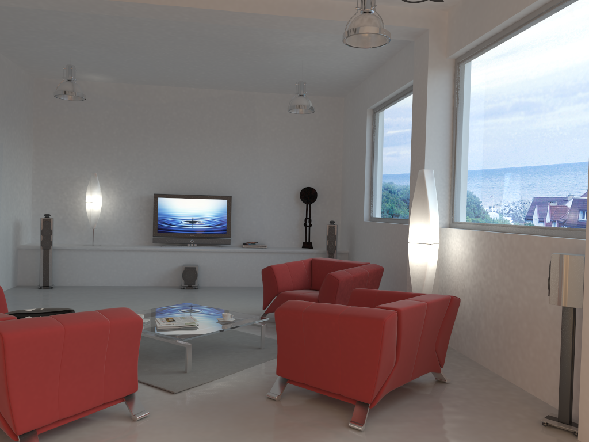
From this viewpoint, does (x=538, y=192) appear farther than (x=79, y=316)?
Yes

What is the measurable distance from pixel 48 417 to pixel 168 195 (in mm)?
6417

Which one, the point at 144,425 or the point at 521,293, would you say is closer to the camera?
the point at 144,425

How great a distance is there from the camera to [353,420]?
3197 millimetres

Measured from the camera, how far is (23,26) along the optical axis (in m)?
6.23

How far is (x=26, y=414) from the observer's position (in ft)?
8.77

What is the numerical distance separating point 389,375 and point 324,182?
6.55m

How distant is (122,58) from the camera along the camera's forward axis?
24.6 ft

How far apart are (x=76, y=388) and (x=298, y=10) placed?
403 centimetres

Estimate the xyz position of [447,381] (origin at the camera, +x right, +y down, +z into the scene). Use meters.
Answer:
(1.21, 1.27, 4.06)

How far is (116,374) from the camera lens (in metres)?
3.17

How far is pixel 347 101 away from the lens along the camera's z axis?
9.40 meters

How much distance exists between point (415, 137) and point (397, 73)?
1.57 metres

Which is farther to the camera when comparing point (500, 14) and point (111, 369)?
point (500, 14)

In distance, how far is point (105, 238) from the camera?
29.6 feet

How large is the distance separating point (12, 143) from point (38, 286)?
7.40 ft

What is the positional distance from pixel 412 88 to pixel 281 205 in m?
3.69

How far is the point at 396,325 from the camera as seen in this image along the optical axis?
127 inches

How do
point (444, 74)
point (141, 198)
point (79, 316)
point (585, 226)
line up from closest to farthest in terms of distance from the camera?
point (79, 316) → point (585, 226) → point (444, 74) → point (141, 198)

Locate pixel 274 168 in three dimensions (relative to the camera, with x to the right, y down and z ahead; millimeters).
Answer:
(-369, -969, 9491)

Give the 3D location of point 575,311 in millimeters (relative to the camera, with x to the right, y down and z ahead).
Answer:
(1778, 573, 3228)

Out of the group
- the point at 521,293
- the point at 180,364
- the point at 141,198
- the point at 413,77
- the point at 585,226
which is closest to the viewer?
the point at 585,226

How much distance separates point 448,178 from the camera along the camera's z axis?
5.47 meters
